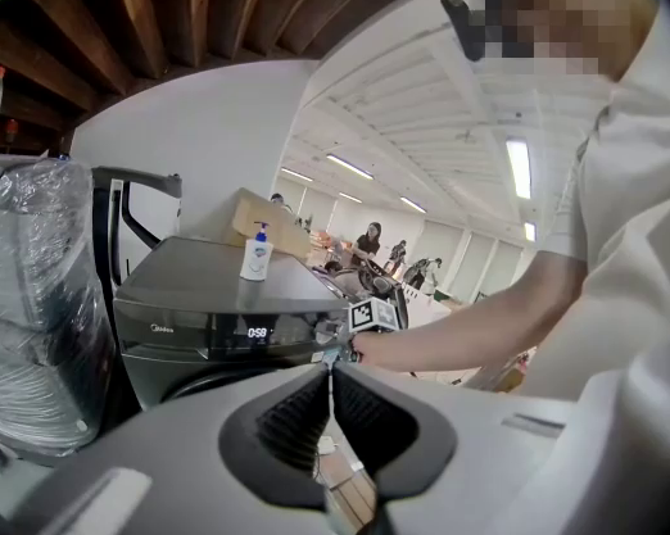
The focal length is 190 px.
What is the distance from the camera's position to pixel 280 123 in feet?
4.844

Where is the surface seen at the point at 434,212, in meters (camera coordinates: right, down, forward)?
(2.770, -1.535, 4.941)

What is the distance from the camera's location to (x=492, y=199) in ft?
9.860

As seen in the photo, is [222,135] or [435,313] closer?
[222,135]

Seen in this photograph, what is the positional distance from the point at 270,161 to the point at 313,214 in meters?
3.926

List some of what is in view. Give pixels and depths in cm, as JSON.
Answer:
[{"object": "lit display", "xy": [258, 331], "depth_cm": 40.4}]

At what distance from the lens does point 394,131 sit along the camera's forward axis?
2503 mm

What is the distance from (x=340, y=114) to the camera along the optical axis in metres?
2.323

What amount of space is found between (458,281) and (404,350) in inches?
209.24

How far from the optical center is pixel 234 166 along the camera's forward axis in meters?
1.416

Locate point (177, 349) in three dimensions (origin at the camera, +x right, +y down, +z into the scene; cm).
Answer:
(-33.0, 17.4, 31.5)

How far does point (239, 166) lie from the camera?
4.731ft

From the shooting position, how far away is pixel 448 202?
4.197 m

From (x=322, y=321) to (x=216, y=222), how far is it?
154.0 cm

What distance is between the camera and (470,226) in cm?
447.6

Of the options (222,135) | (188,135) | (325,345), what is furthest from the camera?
(222,135)

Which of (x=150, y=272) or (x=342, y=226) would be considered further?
(x=342, y=226)

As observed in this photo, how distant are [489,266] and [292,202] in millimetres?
5623
